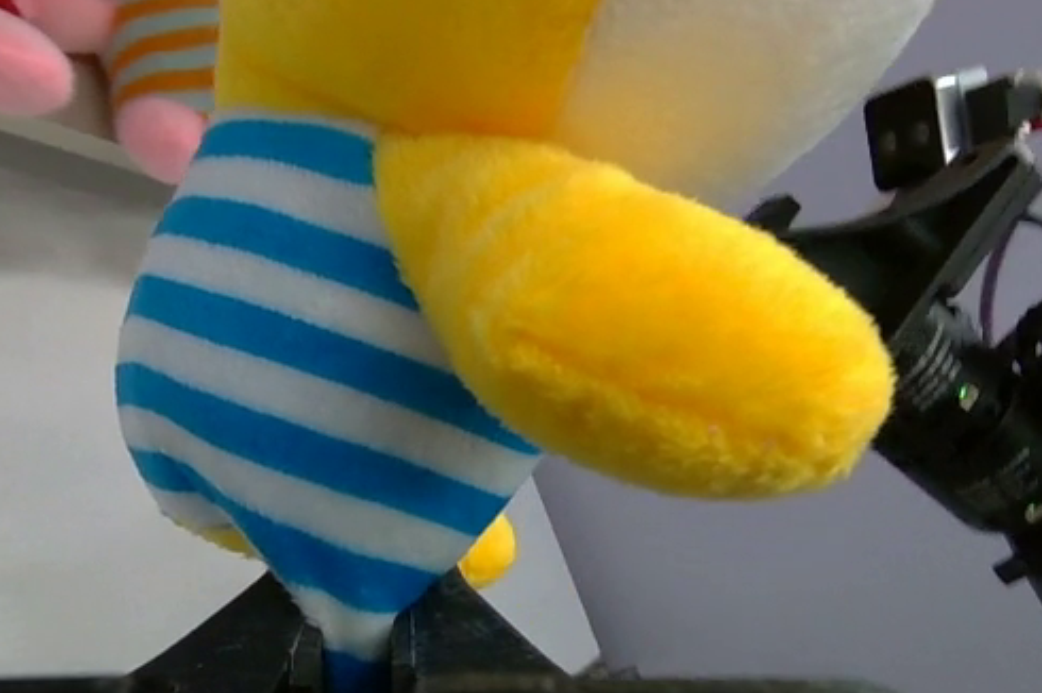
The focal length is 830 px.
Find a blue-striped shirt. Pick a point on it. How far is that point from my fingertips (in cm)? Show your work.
Where the fingertips would meet: at (375, 528), depth ~ 14.9 cm
Blue-striped shirt: at (296, 409), depth ~ 8.8 cm
Forward = object depth - fingertip depth = 8.8 - 14.9 = -6.1 cm
Right of the fingertips ~ -0.6 cm
Down from the fingertips ~ -1.9 cm
Distance = sqrt(forward**2 + right**2 + down**2) = sqrt((-6.1)**2 + (-0.6)**2 + (-1.9)**2) = 6.4 cm
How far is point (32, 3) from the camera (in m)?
0.350
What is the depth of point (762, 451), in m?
0.064
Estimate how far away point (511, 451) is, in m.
0.094
